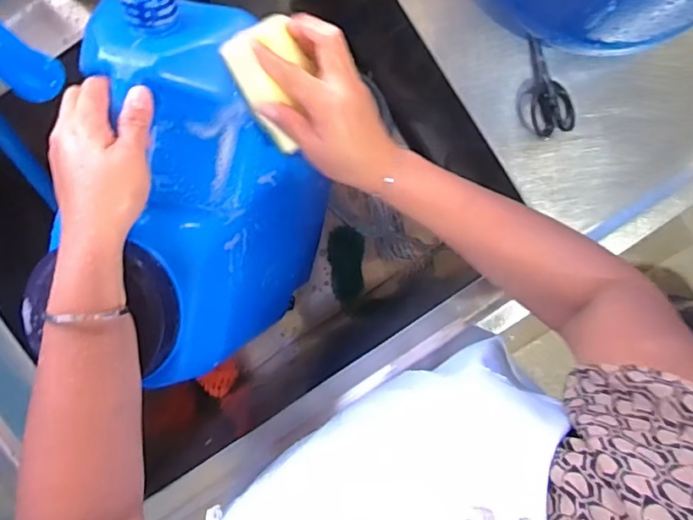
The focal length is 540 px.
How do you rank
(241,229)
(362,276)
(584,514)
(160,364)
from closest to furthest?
1. (584,514)
2. (160,364)
3. (241,229)
4. (362,276)

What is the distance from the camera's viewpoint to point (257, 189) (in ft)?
1.58

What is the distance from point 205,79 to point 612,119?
16.76 inches

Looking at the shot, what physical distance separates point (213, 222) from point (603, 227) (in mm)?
399

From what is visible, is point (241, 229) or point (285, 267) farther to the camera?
point (285, 267)

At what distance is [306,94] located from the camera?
16.35 inches

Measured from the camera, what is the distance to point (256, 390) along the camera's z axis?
89.4 centimetres

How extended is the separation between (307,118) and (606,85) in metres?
0.36

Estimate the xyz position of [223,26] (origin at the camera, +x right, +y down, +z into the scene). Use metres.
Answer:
(-0.099, -0.187, 0.430)

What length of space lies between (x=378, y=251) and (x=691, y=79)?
0.50m

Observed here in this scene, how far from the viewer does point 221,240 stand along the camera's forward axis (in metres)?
0.46

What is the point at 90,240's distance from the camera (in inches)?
14.41

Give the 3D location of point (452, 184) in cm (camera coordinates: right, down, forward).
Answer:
(9.0, -6.4, 45.3)

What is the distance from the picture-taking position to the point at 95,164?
0.37 m

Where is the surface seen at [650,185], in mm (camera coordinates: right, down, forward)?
(323, -79, 571)

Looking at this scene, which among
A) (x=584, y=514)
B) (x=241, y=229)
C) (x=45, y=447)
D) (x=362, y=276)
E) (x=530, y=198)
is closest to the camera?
(x=584, y=514)

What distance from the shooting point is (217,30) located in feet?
1.40

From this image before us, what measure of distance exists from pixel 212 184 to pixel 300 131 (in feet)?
0.30

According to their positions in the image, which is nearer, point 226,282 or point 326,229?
point 226,282

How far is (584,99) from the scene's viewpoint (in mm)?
561

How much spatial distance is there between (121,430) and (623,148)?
0.55m

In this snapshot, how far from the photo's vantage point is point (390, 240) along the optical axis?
3.027 feet

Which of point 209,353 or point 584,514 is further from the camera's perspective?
point 209,353
